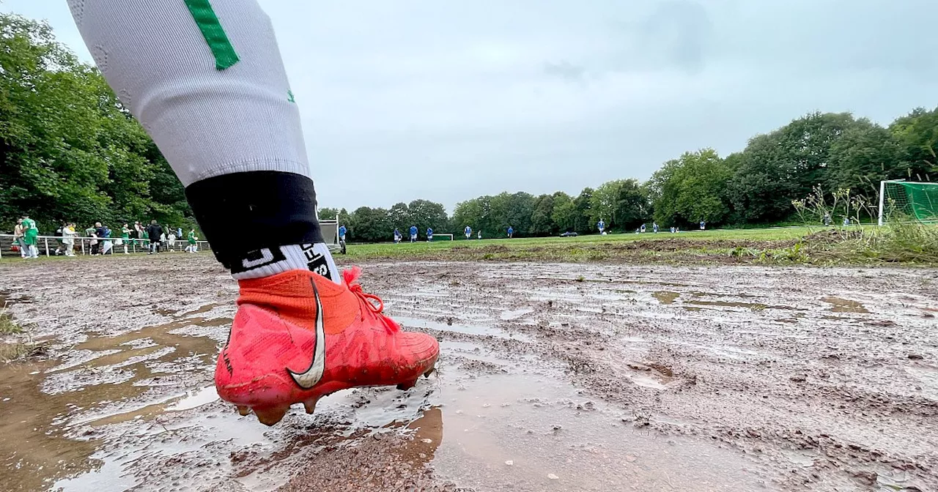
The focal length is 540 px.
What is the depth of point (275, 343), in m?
0.588
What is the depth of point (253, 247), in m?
0.587
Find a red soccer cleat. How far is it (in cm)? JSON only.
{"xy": [312, 345], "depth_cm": 60.2}
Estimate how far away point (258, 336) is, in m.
0.586
